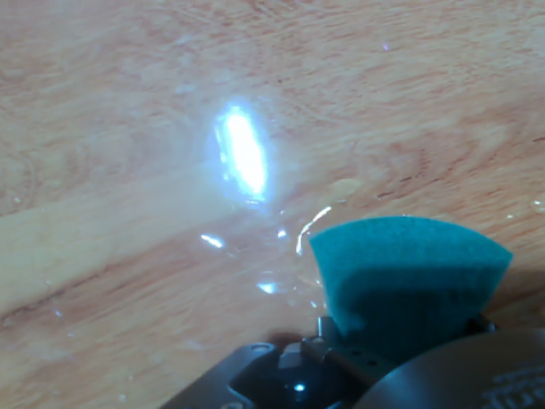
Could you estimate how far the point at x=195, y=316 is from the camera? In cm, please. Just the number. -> 22.2
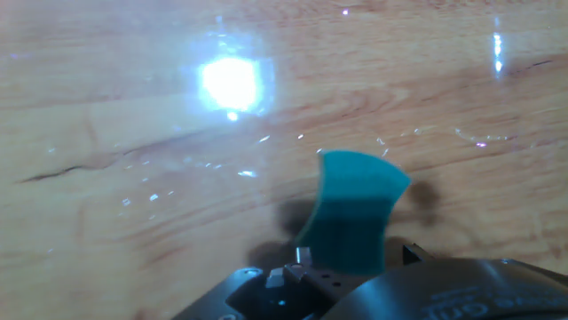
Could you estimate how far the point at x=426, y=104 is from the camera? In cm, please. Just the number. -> 33.8
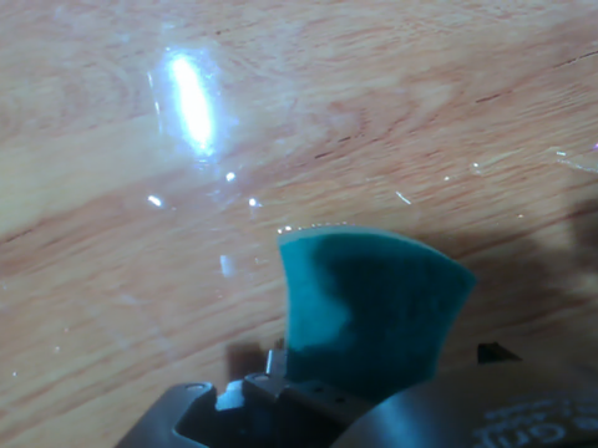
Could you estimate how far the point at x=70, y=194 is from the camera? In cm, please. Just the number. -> 23.6
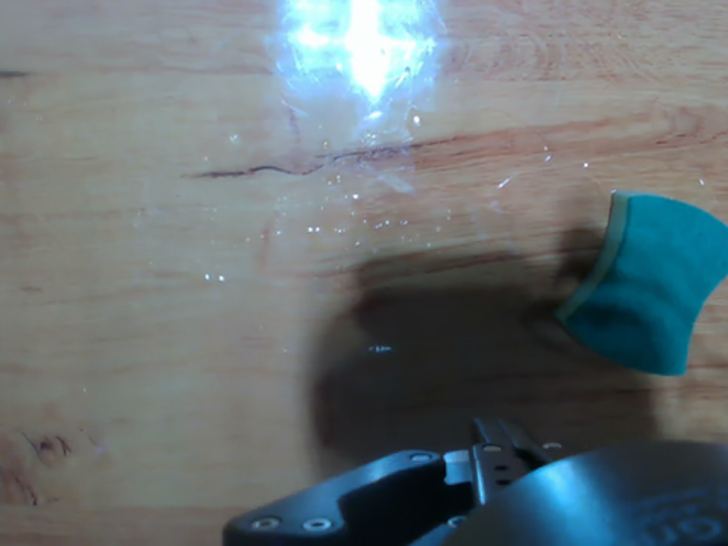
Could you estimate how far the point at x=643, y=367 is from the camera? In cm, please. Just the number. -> 40.3
